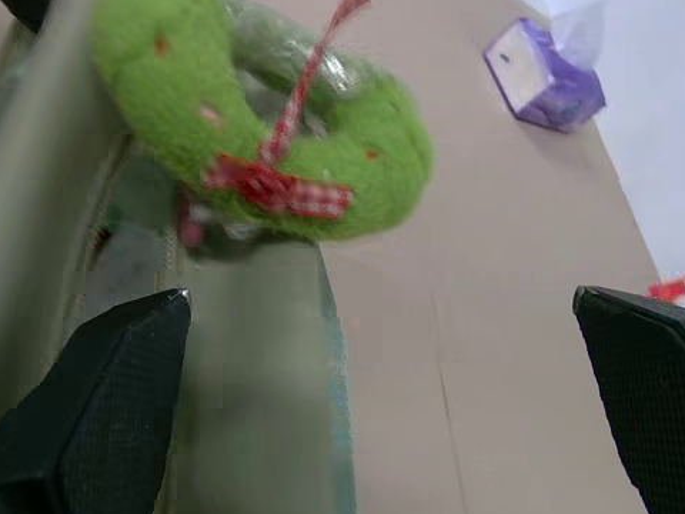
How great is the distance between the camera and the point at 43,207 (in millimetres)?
101

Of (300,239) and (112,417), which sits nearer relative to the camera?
(112,417)

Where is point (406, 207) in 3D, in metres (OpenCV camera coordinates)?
(0.014, -0.011, 0.123)

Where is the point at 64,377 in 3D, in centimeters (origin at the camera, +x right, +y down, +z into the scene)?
(-3.4, 1.5, 6.8)

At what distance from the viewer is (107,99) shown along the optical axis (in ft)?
0.379

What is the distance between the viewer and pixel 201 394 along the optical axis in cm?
11.0

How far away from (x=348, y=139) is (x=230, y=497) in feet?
0.245

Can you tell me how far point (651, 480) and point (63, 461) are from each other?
76 millimetres

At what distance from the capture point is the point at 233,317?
4.80 inches

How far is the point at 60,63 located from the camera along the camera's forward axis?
0.109m

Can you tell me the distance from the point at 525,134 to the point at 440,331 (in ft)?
1.056

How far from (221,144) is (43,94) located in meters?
0.035

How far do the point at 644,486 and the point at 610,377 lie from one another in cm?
1.7

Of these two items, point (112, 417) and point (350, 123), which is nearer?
point (112, 417)

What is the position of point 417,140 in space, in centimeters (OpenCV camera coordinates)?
(1.6, -2.6, 12.5)

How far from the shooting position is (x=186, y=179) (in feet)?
0.361

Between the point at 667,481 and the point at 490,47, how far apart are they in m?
0.603

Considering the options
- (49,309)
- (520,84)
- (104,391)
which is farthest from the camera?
(520,84)

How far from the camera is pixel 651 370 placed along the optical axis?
8.0 cm

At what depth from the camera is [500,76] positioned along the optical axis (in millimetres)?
601

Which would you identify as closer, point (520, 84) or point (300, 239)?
point (300, 239)

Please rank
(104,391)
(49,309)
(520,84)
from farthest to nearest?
(520,84) → (49,309) → (104,391)

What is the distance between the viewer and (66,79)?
0.358ft
